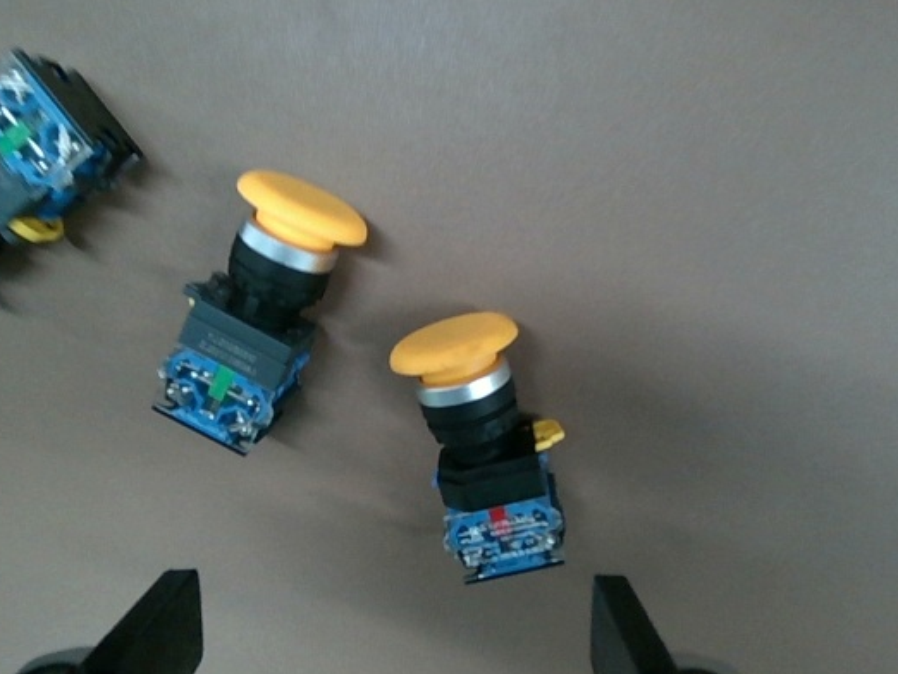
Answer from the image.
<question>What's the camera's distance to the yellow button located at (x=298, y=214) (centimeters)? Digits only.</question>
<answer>18.1</answer>
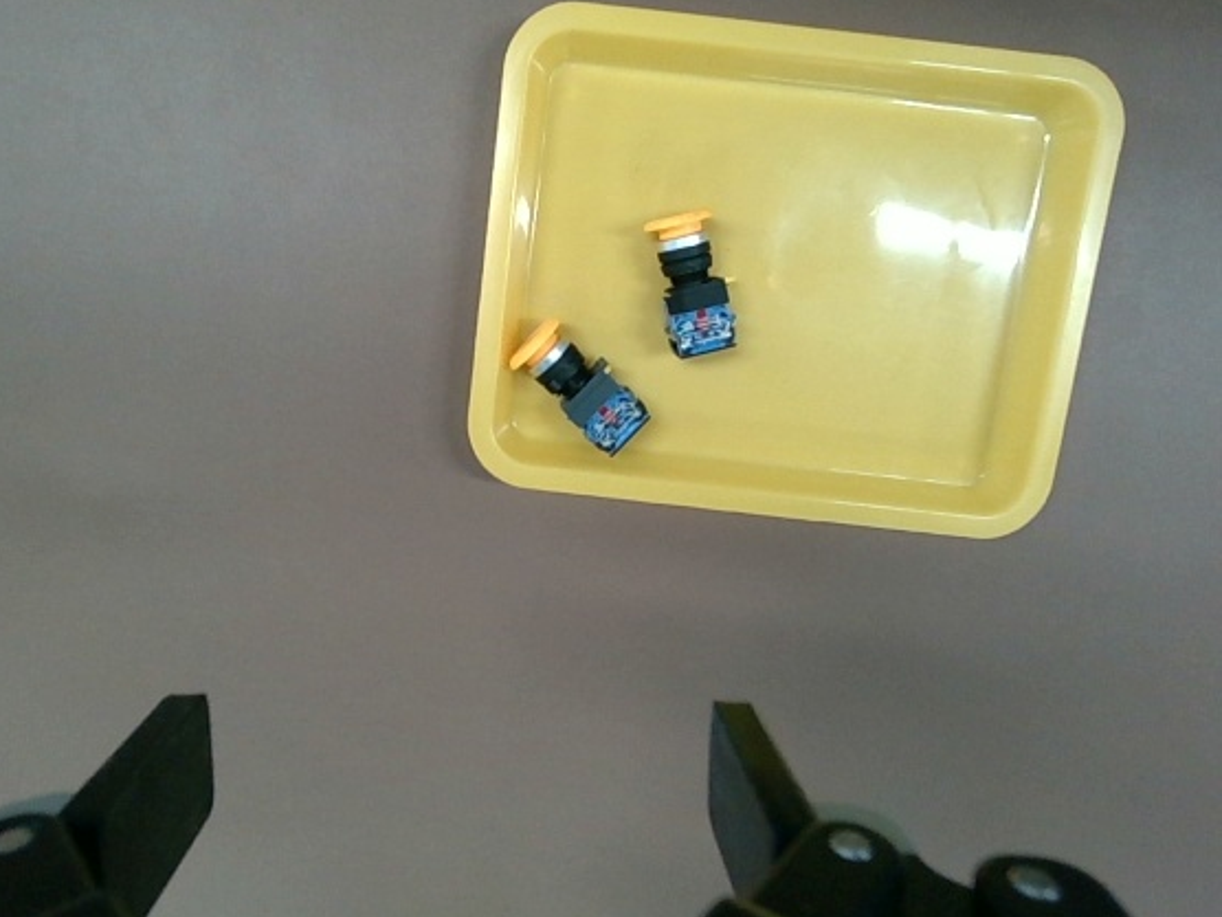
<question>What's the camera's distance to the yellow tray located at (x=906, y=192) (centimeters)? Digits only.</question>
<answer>48.2</answer>
